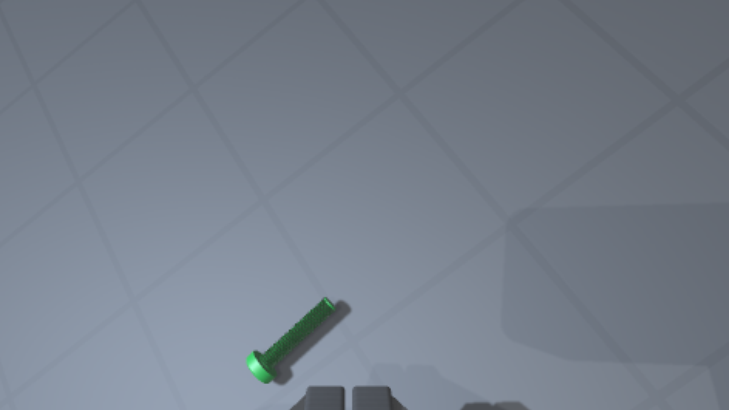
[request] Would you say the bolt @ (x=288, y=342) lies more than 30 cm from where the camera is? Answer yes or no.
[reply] No
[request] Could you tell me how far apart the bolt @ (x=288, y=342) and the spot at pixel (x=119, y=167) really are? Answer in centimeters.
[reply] Around 7.6 cm, point to point.
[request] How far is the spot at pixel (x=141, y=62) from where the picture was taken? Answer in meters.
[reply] Its depth is about 0.195 m.
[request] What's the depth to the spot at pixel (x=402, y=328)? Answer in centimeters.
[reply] The camera is 14.7 cm from the spot at pixel (x=402, y=328).
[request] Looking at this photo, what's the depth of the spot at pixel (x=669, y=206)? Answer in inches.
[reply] 5.5 in.
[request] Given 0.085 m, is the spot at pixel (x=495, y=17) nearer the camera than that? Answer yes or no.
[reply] No
